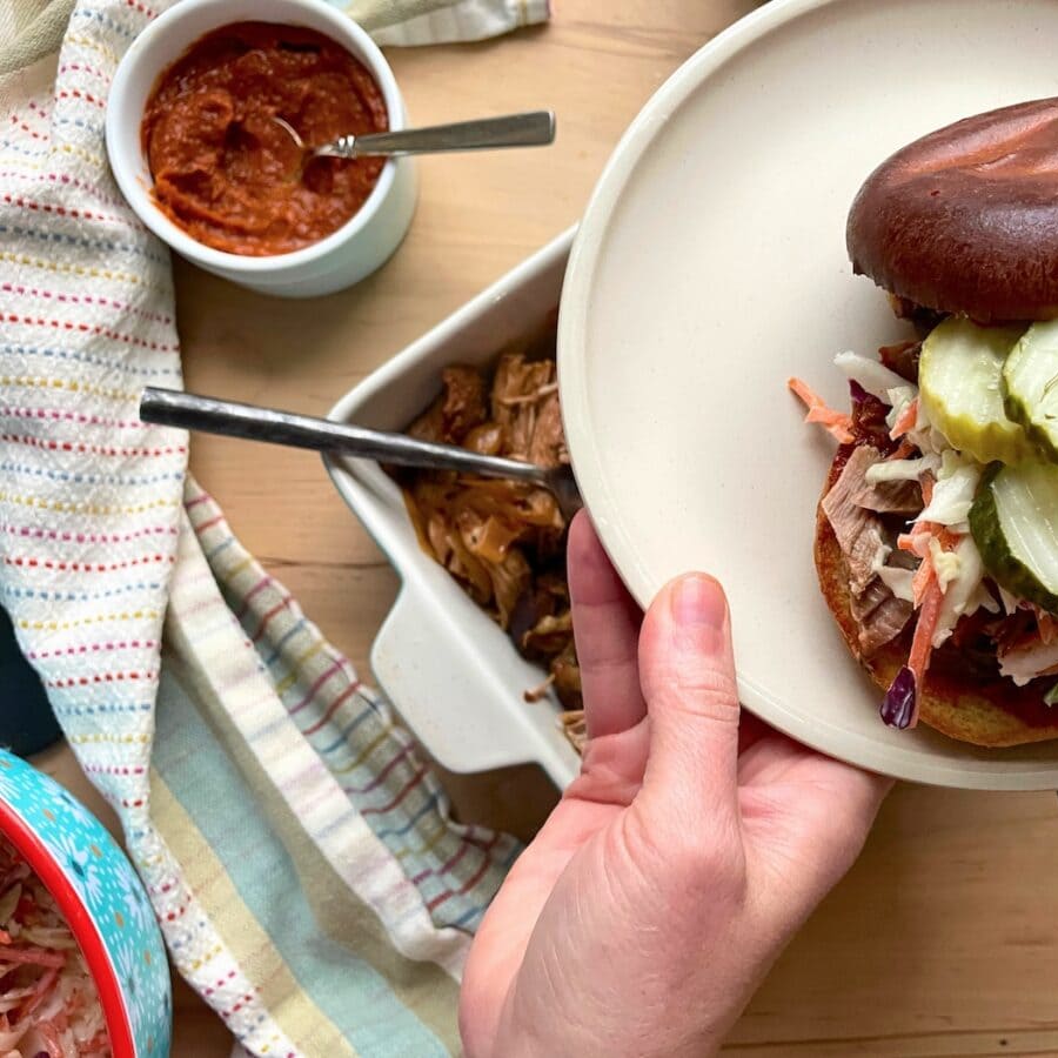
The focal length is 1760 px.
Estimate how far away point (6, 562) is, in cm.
49.1
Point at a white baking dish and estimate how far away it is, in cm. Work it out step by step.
Pixel: (430, 605)
Opposite edges: (447, 317), (460, 770)
Apparent size = sqrt((460 - 447)^2 + (770 - 317)^2) = 453 px
True size ≈ 12.6 cm
Distance = focal length * true size / apparent size = 1760 * 12.6 / 453 = 49.0 cm
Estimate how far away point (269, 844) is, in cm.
51.9
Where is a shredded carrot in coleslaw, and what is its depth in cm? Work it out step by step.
Pixel: (925, 630)
Opposite edges: (917, 677), (933, 581)
Apparent size = sqrt((933 - 917)^2 + (677 - 581)^2) = 97 px
True size ≈ 2.3 cm
Distance = focal length * true size / apparent size = 1760 * 2.3 / 97 = 41.7 cm
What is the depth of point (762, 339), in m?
0.469
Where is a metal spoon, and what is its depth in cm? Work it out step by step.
Pixel: (346, 442)
Opposite edges: (142, 400), (574, 484)
Apparent size = sqrt((574 - 142)^2 + (484 - 400)^2) = 440 px
True size ≈ 12.0 cm
Distance = focal length * true size / apparent size = 1760 * 12.0 / 440 = 48.0 cm
